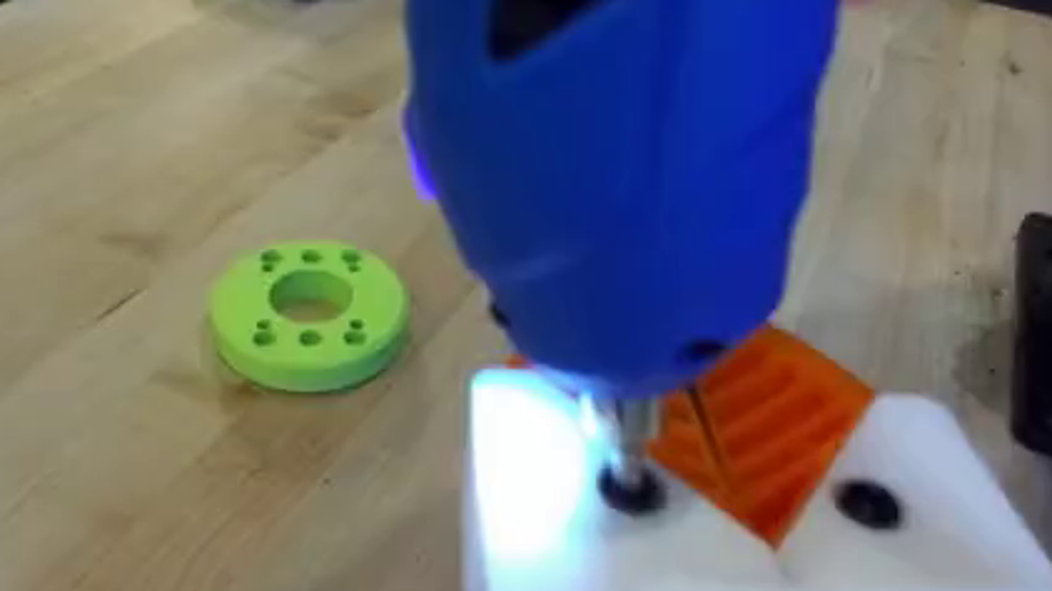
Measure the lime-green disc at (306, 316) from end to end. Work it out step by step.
Real span ≈ 8.6 cm
Edge pixels: (210, 316), (407, 316)
Span in the image = 407 - 210 = 197 px
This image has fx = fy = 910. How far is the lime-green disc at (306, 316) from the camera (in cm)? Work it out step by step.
Distance from the camera = focal length * real span / span in the image = 910 * 8.6 / 197 = 39.7 cm
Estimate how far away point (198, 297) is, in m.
0.434
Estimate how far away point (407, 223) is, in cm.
49.5
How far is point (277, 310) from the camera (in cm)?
42.2
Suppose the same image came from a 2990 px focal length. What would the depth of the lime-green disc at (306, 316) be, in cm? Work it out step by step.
Distance from the camera = focal length * real span / span in the image = 2990 * 8.6 / 197 = 130.5 cm
